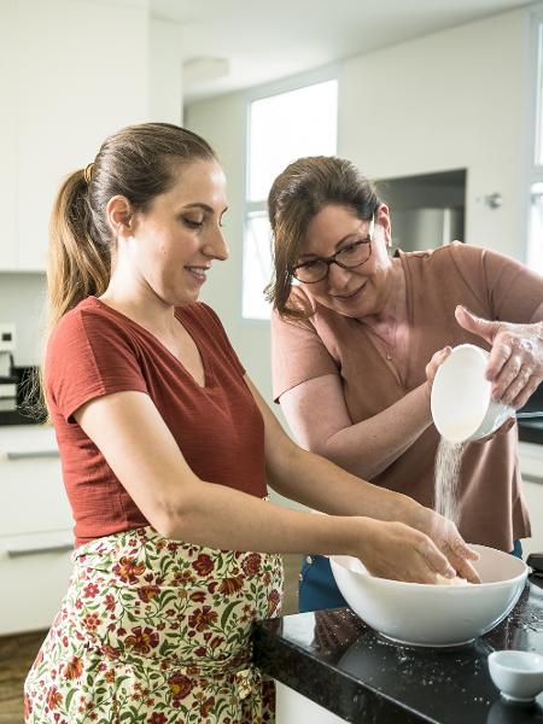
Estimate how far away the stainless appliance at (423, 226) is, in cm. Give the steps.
Endpoints: (392, 231), (463, 225)
Real size ≈ 33.9 cm
Size in the image = √((463 - 392)² + (231 - 225)²) = 71 px
Focal length ≈ 1000 px
Depth = focal length × real size / size in the image = 1000 × 33.9 / 71 = 477.5 cm
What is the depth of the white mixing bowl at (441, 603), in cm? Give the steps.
Endpoints: (336, 585), (528, 570)
Real size ≈ 25.1 cm
Size in the image = √((528 - 336)² + (585 - 570)²) = 193 px
Depth = focal length × real size / size in the image = 1000 × 25.1 / 193 = 130.1 cm
